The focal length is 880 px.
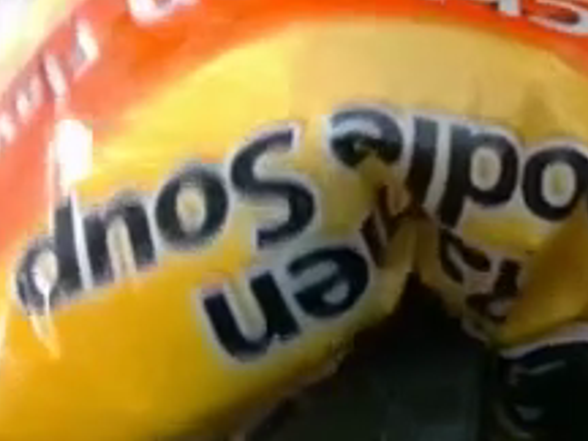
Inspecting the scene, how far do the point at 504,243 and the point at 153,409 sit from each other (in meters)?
0.034

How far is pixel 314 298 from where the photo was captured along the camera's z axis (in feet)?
0.259

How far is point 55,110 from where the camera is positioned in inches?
3.42

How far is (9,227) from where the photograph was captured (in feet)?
0.282

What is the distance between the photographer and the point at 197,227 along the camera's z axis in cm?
7.7

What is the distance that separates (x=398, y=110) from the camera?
0.251ft

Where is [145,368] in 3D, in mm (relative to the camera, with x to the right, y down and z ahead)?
(-12, 13, 80)

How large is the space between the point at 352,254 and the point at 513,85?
0.021 m

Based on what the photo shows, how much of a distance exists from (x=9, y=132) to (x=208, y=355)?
0.031 metres

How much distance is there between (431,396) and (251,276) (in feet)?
0.061

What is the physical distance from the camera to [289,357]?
0.265 feet

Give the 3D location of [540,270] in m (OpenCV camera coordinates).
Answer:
(0.023, 0.005, 0.079)

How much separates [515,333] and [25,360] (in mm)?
44

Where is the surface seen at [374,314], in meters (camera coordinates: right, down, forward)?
(0.008, 0.009, 0.082)

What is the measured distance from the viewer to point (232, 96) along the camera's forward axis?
3.16 inches

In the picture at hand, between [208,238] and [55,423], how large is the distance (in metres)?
0.021

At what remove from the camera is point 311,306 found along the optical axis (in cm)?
7.9

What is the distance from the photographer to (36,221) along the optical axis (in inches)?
3.28
